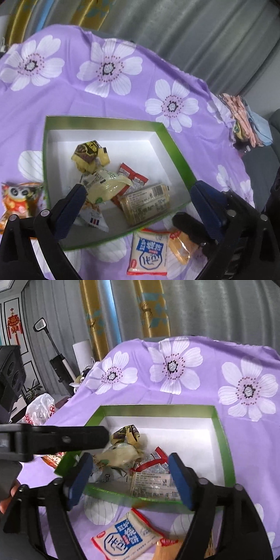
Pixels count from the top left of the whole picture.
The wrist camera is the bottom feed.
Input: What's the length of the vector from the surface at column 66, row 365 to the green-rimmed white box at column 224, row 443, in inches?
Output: About 55.5 inches
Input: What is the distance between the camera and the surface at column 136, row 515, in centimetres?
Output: About 16.4 centimetres
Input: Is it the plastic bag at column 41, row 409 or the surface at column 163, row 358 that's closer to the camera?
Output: The surface at column 163, row 358
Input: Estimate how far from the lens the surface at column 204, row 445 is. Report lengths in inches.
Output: About 10.2 inches
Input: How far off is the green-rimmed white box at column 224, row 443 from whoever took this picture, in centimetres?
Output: About 17.9 centimetres
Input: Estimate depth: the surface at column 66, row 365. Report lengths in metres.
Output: About 1.112 metres
